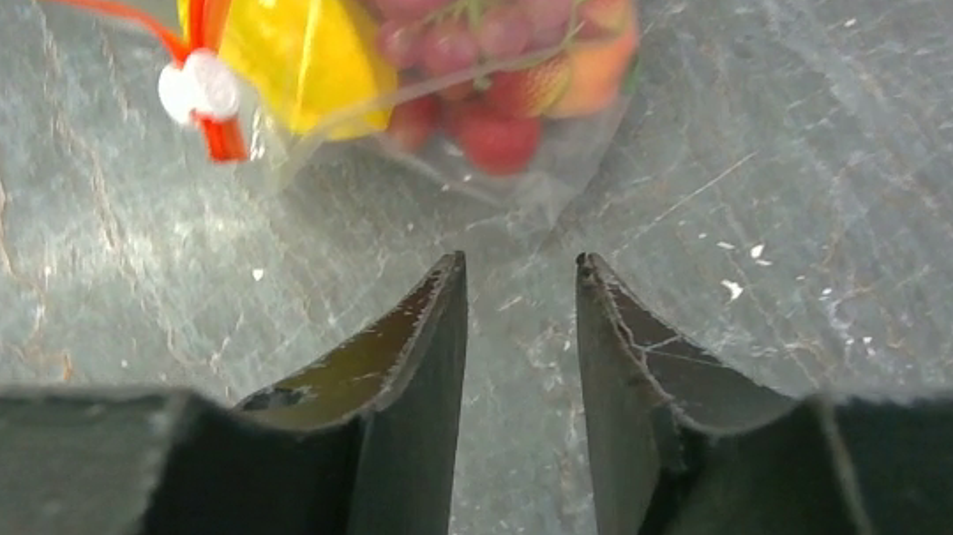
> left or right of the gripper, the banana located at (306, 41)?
Left.
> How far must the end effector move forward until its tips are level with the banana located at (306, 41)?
Approx. 10.1 centimeters.
